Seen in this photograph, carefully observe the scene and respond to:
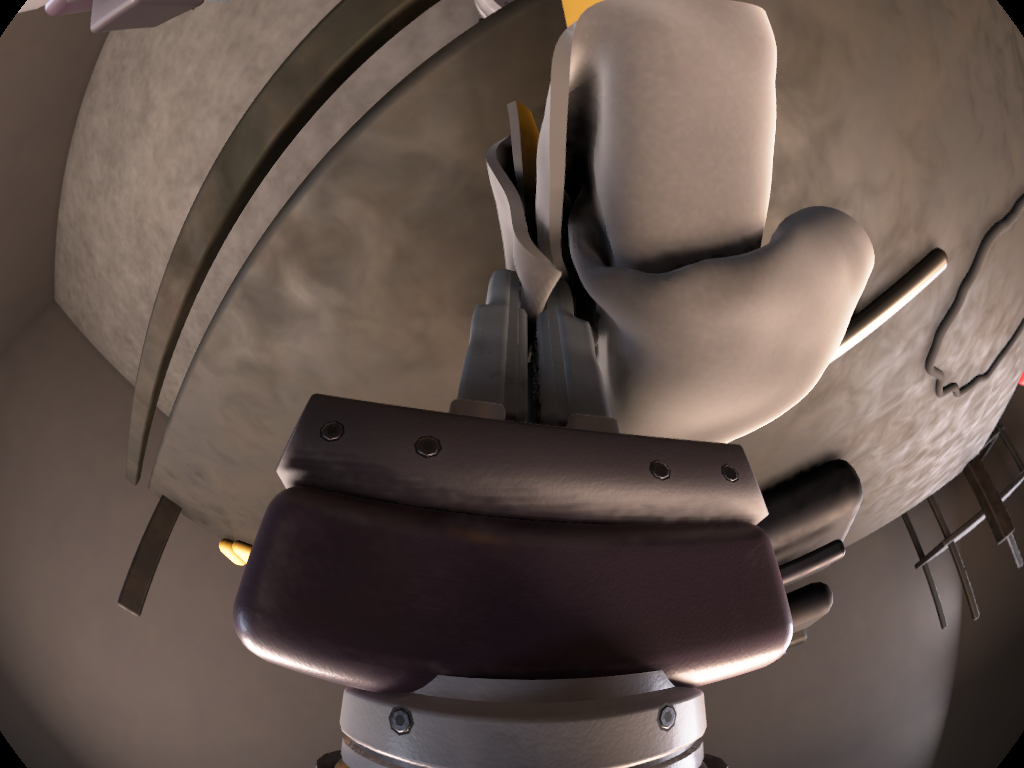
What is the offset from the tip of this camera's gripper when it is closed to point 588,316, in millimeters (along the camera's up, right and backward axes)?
(-5, 26, 1)

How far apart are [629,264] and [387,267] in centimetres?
18.8

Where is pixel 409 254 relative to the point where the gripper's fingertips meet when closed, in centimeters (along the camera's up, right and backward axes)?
(5.2, -7.3, -7.8)

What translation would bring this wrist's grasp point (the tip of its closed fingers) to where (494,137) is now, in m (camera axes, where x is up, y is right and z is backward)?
(0.105, -0.015, -0.028)

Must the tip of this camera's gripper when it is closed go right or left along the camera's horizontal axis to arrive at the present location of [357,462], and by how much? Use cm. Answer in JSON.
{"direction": "left", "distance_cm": 3.1}

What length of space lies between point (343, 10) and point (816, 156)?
30.2 centimetres

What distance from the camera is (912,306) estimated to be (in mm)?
219

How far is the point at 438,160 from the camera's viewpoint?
0.612ft

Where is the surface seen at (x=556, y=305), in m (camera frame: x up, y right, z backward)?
(0.027, 0.015, -0.124)

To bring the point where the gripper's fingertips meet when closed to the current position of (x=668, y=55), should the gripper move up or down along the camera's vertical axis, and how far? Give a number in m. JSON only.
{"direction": "up", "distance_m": 0.035}

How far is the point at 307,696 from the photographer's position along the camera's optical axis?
1530 millimetres

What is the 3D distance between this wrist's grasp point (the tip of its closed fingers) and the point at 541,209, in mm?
46

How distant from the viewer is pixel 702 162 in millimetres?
69

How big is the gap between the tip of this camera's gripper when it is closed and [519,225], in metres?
0.04

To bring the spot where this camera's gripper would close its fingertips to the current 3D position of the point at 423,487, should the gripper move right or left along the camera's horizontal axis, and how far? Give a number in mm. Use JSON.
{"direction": "left", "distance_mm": 19}

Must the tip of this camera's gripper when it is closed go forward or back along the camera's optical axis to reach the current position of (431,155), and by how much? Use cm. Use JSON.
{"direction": "forward", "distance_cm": 3.4}

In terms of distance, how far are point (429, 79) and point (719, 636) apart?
0.25 meters

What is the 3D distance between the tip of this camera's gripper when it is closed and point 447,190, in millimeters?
106

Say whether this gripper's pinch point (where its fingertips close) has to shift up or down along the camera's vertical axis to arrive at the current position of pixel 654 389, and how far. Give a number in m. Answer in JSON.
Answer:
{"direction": "down", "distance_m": 0.035}

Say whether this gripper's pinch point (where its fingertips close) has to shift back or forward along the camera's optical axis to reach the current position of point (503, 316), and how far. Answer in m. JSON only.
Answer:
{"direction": "back", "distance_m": 0.038}
